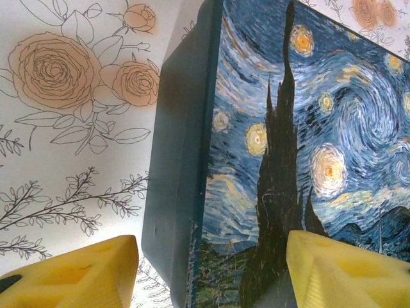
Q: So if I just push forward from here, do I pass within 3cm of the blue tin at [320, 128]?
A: No.
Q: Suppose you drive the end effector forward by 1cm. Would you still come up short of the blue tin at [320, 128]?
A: Yes.
